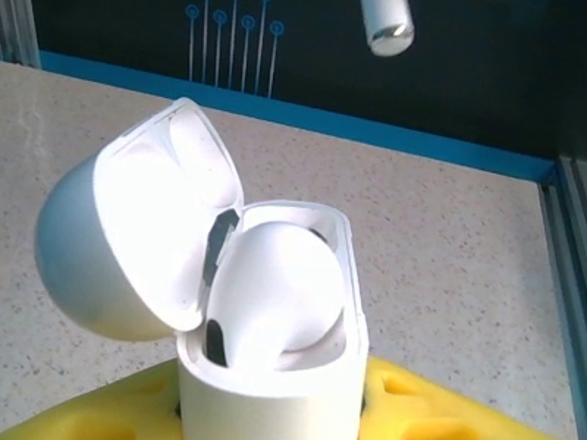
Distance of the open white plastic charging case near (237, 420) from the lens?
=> ~6 cm
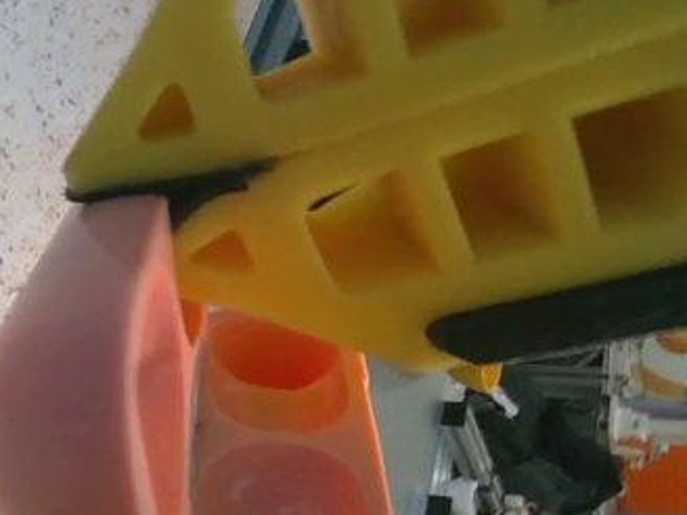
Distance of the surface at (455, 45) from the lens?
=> ~7 cm
